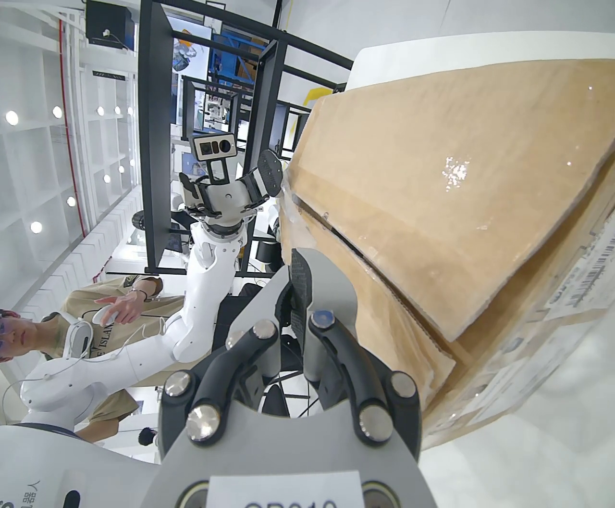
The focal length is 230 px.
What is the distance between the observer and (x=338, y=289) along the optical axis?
0.301 feet

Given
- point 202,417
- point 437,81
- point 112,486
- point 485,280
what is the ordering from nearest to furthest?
point 202,417 < point 485,280 < point 437,81 < point 112,486

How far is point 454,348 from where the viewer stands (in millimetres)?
111

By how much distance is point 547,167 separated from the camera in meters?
0.078

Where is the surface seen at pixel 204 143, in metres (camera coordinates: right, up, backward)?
(-0.144, 0.161, -0.343)

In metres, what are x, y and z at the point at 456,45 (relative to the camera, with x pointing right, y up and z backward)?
(0.210, 0.276, -0.282)

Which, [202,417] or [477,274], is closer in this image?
[202,417]

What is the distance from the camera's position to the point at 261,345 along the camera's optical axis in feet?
0.248

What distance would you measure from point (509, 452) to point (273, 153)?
16.43 inches

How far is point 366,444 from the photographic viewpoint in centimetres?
5.2

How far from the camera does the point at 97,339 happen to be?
0.786 meters

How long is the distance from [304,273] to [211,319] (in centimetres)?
53.4

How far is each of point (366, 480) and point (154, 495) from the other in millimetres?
45

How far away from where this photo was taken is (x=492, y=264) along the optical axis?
0.291 feet

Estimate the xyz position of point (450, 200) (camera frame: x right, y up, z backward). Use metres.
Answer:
(0.072, 0.024, -0.108)

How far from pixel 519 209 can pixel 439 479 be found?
0.376m

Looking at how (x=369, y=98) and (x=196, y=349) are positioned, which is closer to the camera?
(x=369, y=98)

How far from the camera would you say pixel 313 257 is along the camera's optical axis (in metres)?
0.105

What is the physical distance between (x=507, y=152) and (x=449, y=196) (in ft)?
0.091

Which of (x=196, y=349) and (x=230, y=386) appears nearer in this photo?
(x=230, y=386)

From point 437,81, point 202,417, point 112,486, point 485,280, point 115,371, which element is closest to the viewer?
point 202,417

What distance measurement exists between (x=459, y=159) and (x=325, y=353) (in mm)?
108

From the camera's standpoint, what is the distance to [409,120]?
0.140 metres
